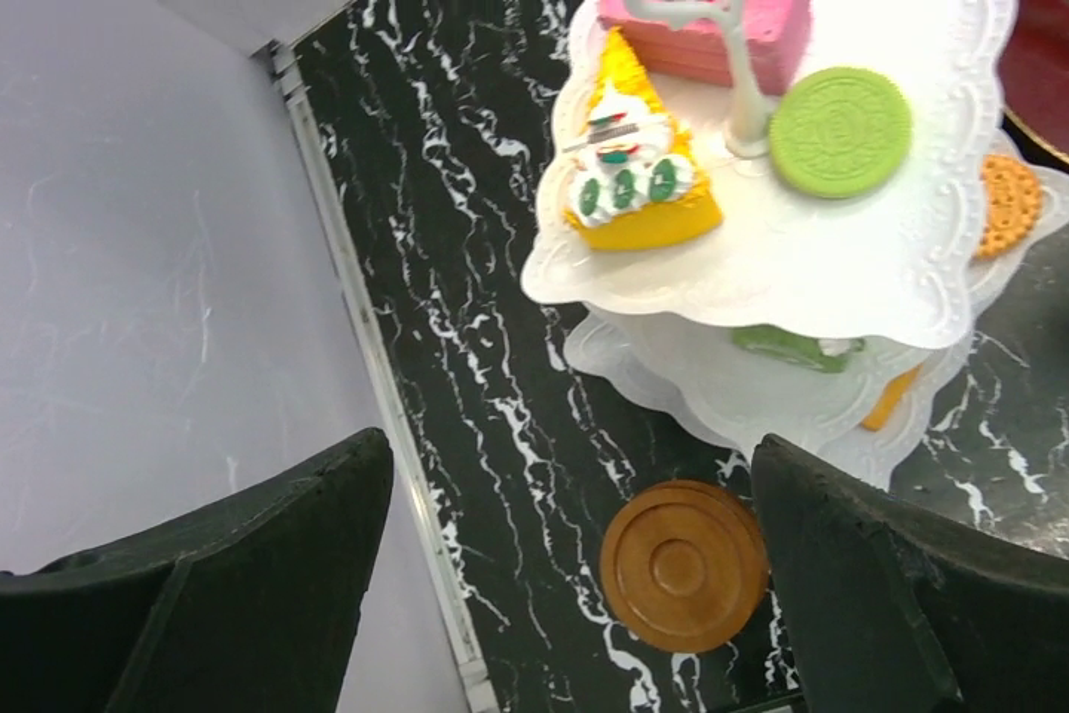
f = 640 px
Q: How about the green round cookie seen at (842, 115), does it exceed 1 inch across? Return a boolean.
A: true
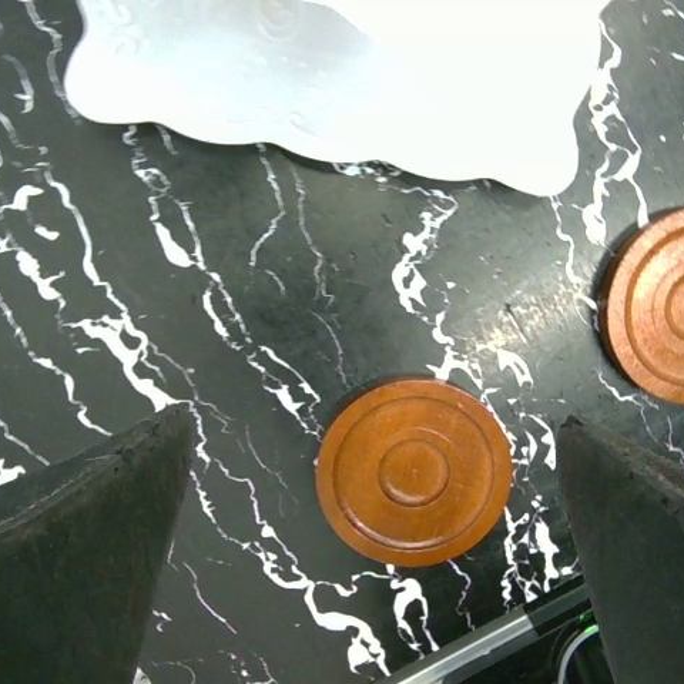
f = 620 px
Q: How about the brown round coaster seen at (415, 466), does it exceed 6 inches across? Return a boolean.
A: false
